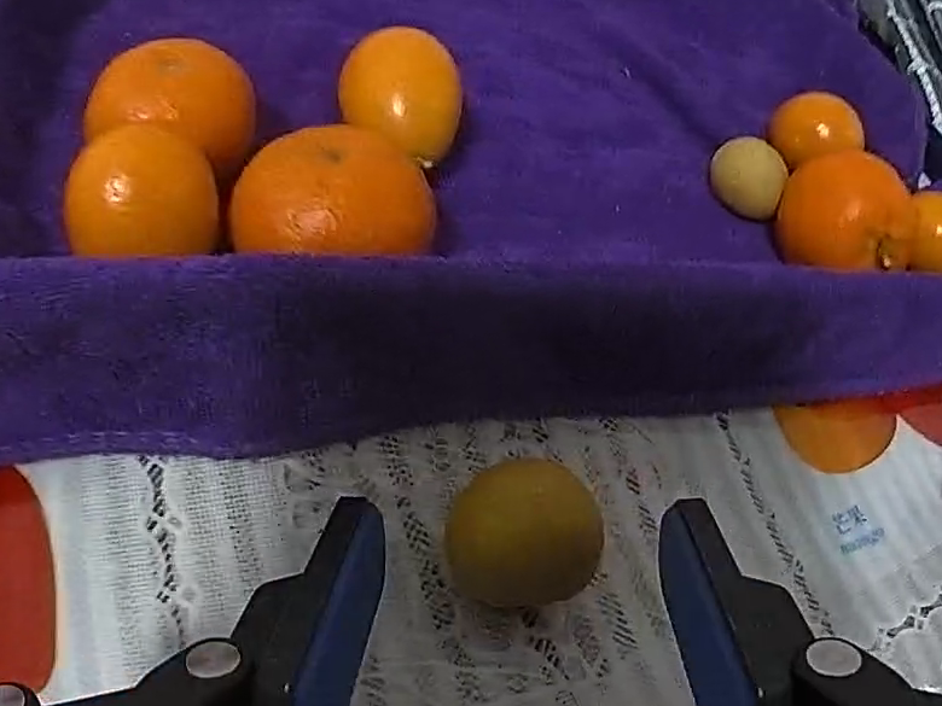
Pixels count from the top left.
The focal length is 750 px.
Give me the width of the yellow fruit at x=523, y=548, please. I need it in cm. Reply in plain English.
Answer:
Side to side, the width of the yellow fruit at x=523, y=548 is about 3 centimetres.
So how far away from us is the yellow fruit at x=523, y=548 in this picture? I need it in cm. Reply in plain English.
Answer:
As far as I can tell, the yellow fruit at x=523, y=548 is 12 centimetres from the camera.
